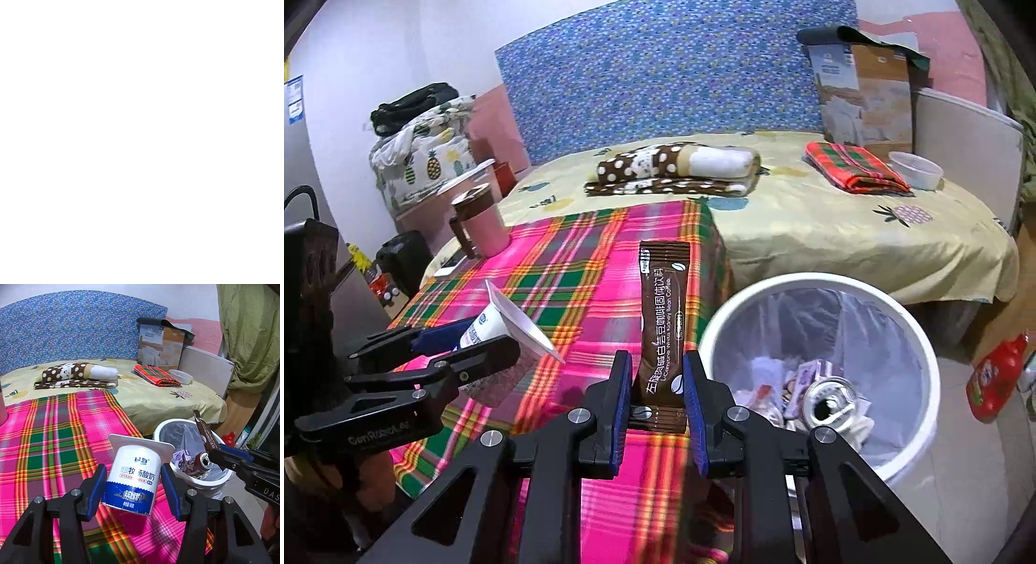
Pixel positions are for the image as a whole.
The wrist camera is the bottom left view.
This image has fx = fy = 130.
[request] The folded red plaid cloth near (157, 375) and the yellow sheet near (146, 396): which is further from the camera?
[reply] folded red plaid cloth
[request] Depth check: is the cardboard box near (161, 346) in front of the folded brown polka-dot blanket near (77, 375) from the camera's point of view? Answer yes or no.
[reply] no
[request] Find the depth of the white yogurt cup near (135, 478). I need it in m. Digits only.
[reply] 0.097
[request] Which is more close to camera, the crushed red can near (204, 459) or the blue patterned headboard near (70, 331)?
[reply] crushed red can
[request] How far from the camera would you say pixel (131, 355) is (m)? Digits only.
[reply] 1.415
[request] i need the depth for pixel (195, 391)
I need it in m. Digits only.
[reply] 0.990
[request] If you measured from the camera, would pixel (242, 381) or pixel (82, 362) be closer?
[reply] pixel (242, 381)
